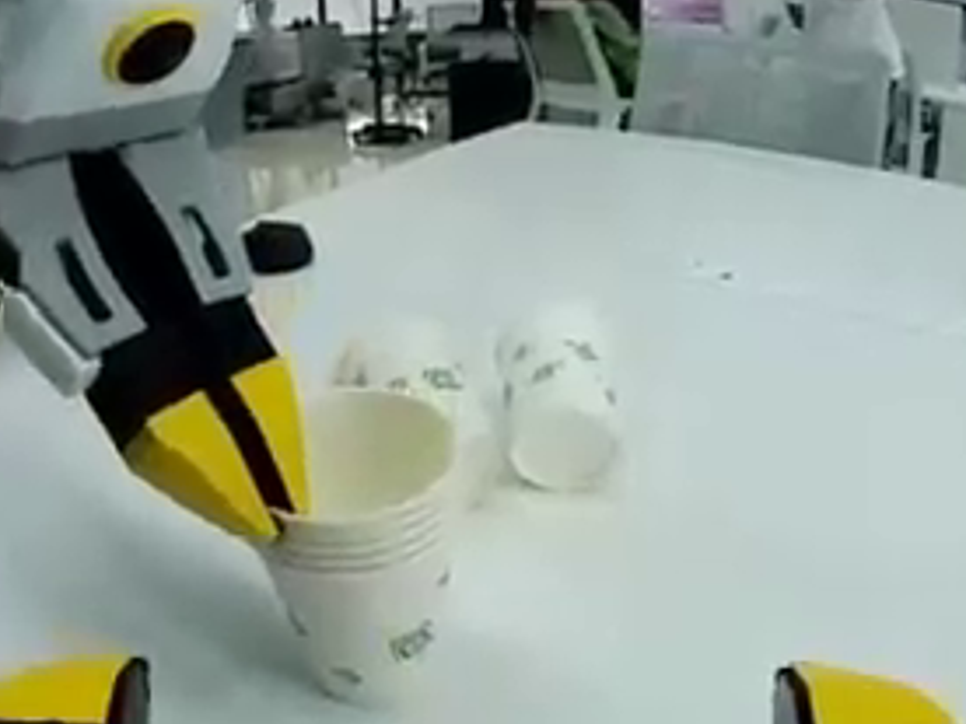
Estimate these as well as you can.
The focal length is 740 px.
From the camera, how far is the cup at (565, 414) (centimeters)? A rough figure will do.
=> approx. 35 cm
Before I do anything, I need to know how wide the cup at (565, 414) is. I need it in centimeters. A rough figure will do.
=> approx. 5 cm
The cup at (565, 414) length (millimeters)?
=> approx. 99 mm
